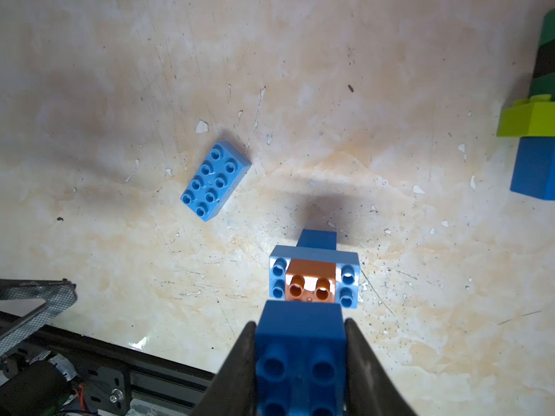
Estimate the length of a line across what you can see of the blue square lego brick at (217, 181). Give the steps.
Real size: about 3.4 cm
Edges: (198, 169), (232, 192)
Size in the image = sqrt((232 - 198)^2 + (192 - 169)^2) = 41 px
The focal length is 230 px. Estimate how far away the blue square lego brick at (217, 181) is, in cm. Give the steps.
Distance = focal length * real size / size in the image = 230 * 3.4 / 41 = 19.1 cm
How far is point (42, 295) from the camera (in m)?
0.155
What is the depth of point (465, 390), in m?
0.224
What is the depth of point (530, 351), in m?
0.206
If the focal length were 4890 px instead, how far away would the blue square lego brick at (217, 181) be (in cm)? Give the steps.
Distance = focal length * real size / size in the image = 4890 * 3.4 / 41 = 405.5 cm
